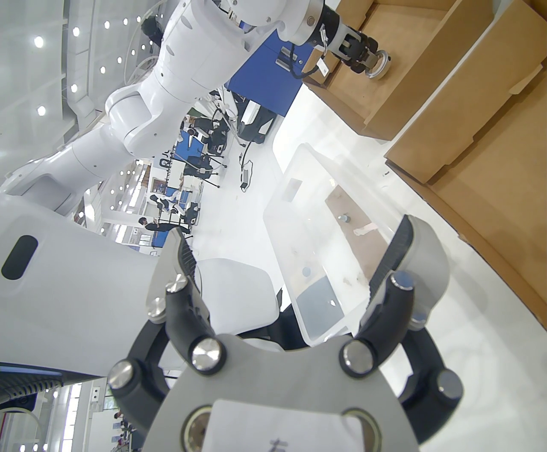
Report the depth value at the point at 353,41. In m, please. About 0.310 m
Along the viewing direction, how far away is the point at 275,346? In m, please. About 0.488 m
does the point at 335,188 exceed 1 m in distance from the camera No
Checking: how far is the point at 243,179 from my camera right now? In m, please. About 3.028 m
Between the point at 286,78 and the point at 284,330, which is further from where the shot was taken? The point at 286,78
